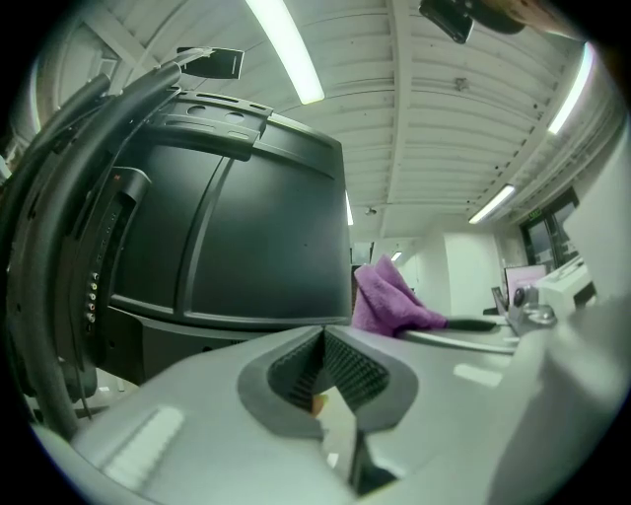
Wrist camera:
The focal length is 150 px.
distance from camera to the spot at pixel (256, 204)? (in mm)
~238 mm
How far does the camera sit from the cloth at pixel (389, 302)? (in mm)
~113 mm
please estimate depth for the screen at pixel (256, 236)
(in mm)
~226 mm
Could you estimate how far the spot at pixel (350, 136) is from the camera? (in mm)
~1463 mm
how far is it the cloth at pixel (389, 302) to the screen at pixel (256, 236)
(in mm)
~204 mm
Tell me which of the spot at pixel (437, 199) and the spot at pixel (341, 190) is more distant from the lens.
The spot at pixel (437, 199)
